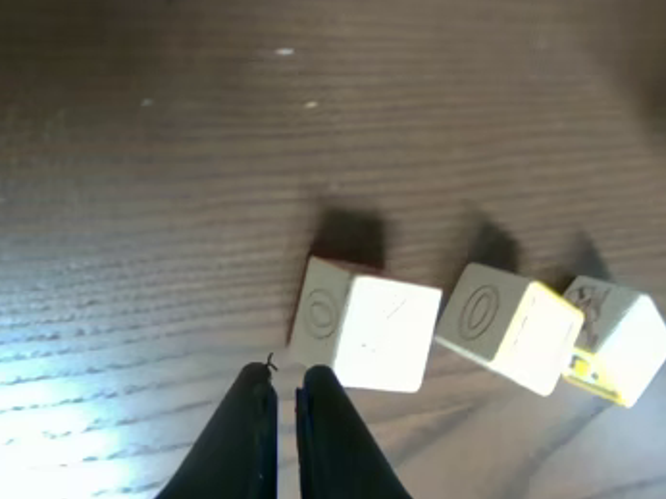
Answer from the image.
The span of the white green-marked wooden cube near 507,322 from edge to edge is 4 cm.
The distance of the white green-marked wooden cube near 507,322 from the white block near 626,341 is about 6 cm.
